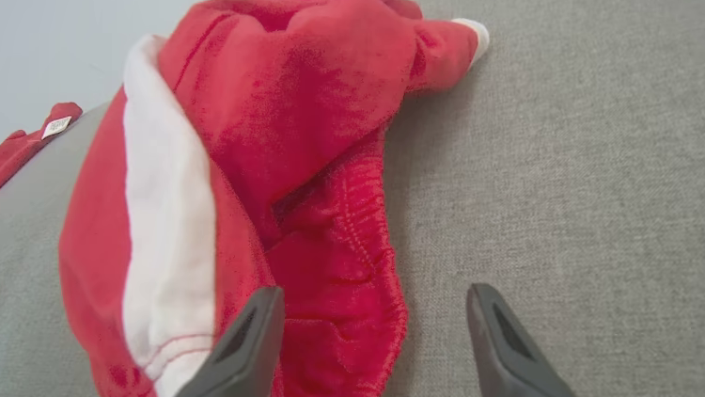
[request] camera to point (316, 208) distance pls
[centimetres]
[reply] 17.0
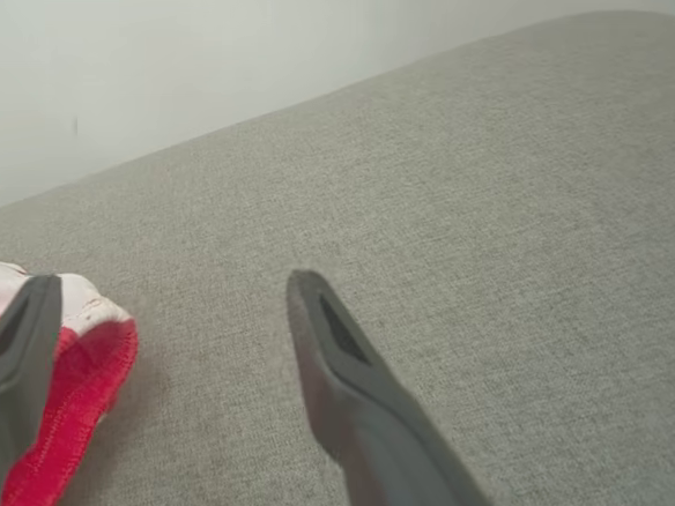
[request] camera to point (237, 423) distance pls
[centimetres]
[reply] 20.1
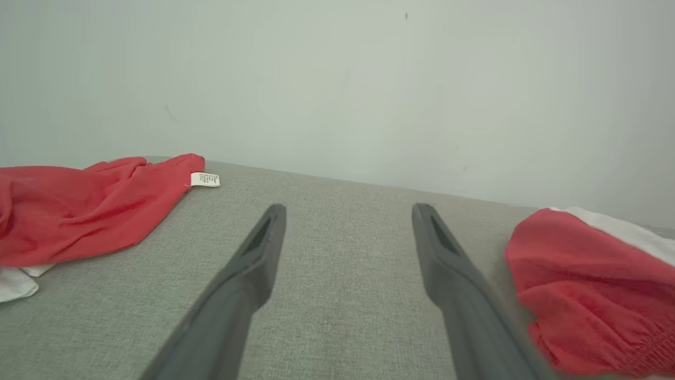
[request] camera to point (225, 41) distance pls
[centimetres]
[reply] 56.1
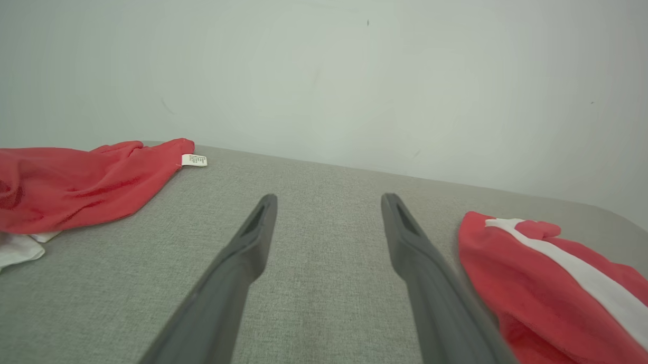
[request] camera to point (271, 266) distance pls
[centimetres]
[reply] 23.3
